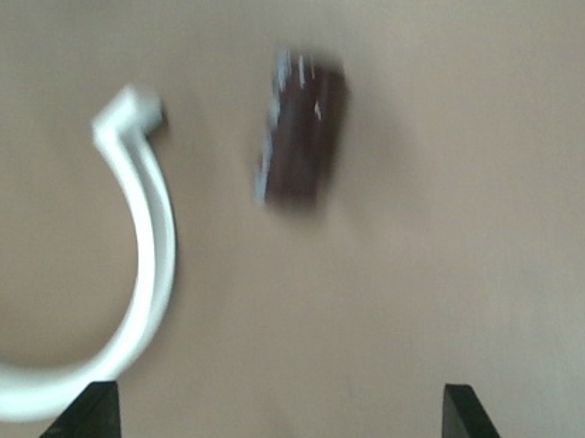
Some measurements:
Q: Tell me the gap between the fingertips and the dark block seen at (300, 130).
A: Approx. 4.3 inches
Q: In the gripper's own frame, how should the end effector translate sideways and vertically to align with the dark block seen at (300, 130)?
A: 0.2 inches right, then 3.4 inches up
